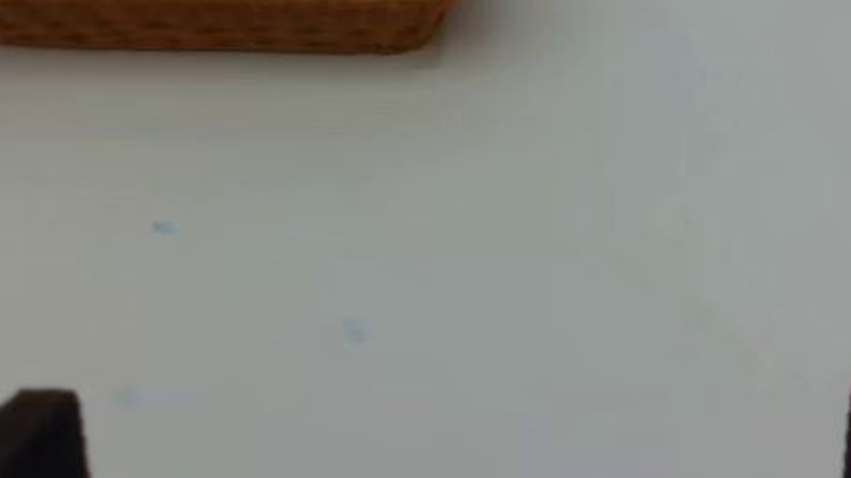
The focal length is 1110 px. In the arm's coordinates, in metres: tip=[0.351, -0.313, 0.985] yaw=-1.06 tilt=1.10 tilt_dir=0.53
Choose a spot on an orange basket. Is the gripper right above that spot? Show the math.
Orange basket: pixel (193, 8)
Going straight down, the gripper lands: below the image
Offset right in the image ≈ -0.108 m
Offset up in the image ≈ 0.294 m
Image right, in the arm's axes = (cos(yaw), sin(yaw)) = (cos(-1.06), sin(-1.06)) = (0.489, -0.872)
Image up, in the arm's axes = (-sin(yaw), cos(yaw)) = (0.872, 0.489)
Move = offset right · image right + offset up · image up = -0.108 · (0.489, -0.872) + 0.294 · (0.872, 0.489) = (0.204, 0.238) m
Goal = tip + move = (0.351, -0.313) + (0.204, 0.238) = (0.555, -0.075) m
Length of the move = √(0.204² + 0.238²) = 0.313 m
Lined up (within 0.02 m)? 0.313 ≥ 0.02, so no
